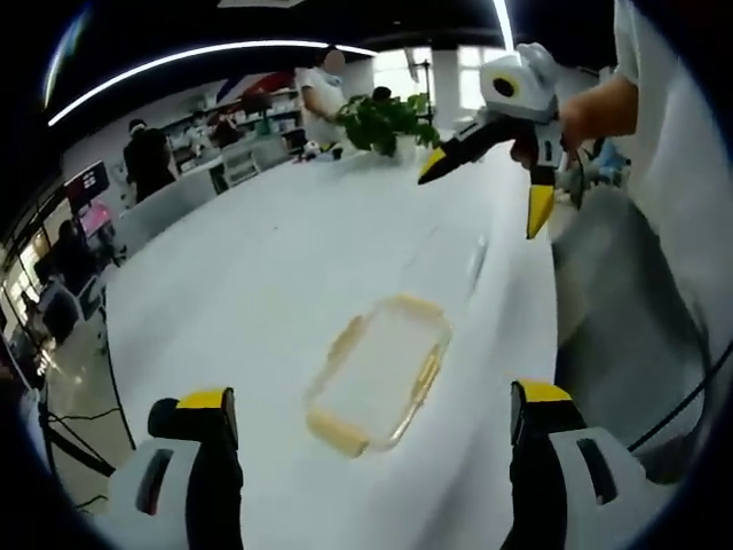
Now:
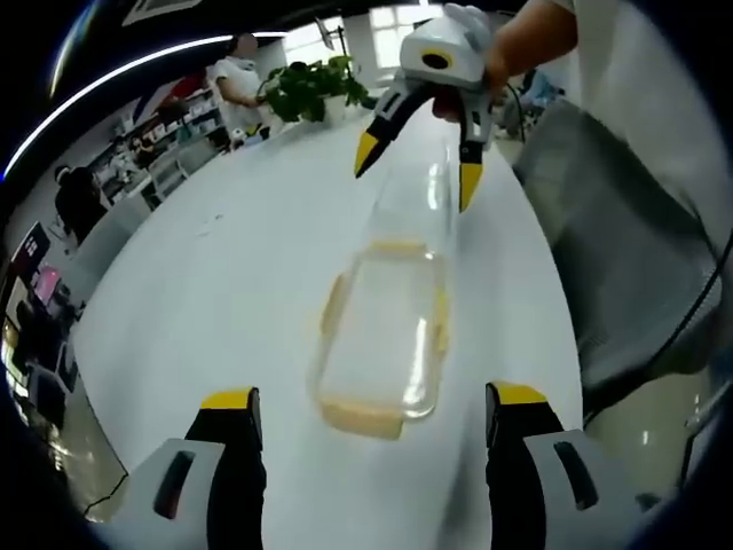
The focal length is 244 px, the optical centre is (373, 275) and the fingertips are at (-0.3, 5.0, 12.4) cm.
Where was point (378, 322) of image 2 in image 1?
[377, 365]
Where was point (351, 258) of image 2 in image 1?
[373, 304]
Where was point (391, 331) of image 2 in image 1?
[385, 375]
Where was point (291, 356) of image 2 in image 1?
[298, 372]
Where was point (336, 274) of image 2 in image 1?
[355, 314]
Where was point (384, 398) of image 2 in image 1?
[360, 423]
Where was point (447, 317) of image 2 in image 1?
[431, 378]
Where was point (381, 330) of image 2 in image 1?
[378, 372]
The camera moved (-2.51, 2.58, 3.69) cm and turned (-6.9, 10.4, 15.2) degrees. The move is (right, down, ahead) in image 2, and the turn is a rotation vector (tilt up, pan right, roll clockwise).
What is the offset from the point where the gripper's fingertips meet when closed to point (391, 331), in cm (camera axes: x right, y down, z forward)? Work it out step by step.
Match in image 1: (385, 375)
Lens distortion: too large to triangulate
Depth ≈ 22.1 cm
Right of the camera = (x - centre x) × depth / focal length = (391 - 373) × 22.1 / 244 = 1.6 cm
Down from the camera = (y - centre y) × depth / focal length = (331 - 275) × 22.1 / 244 = 5.1 cm
From the fingertips = (right, down, depth) - fingertips = (1.6, 5.1, 22.1) - (-0.3, 5.0, 12.4) = (1.9, 0.1, 9.7) cm
Is that point where the fingertips would close? no
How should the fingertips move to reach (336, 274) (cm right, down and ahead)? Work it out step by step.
Match in image 1: (355, 314)
Lens distortion: small
With the camera's turn undone = (355, 314) rotated by (6.9, -10.4, -15.2) degrees = (318, 294)
Disparity in y = 294 - 274 = 20 px
Pixels from centre = 294 - 275 = 19 px
Depth = (focal length × move down - pixels from centre × move ahead) / disparity = (244 × 2.58 - 19 × 3.69) / 20 = (629.52 - 70.11) / 20 = 559.41 / 20 = 28.0 cm
Right of the camera = (x - centre x) × depth / focal length = (336 - 373) × 28.0 / 244 = -4.2 cm
Down from the camera = (y - centre y) × depth / focal length = (274 - 275) × 28.0 / 244 = -0.1 cm
From the fingertips = (right, down, depth) - fingertips = (-4.2, -0.1, 28.0) - (-0.3, 5.0, 12.4) = (-3.9, -5.1, 15.6) cm
Is that point where the fingertips would close? no
